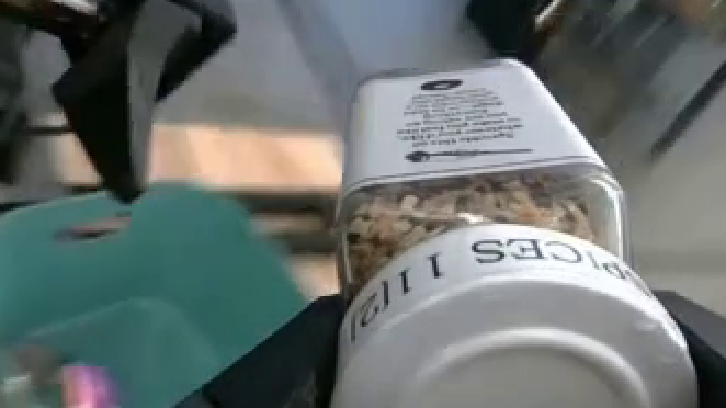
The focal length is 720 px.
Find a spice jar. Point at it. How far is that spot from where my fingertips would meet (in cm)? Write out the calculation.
Where the fingertips would meet: pixel (514, 334), depth ≈ 10.9 cm
Spice jar: pixel (514, 402), depth ≈ 8.4 cm
Forward = object depth - fingertip depth = 8.4 - 10.9 = -2.5 cm
Right of the fingertips ≈ -0.2 cm
Down from the fingertips ≈ 0.4 cm
Straight-line distance = √(forward² + right² + down²) = √((-2.5)² + (-0.2)² + 0.4²) = 2.5 cm
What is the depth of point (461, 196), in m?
0.105
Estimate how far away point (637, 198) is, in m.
3.385
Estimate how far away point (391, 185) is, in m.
0.106
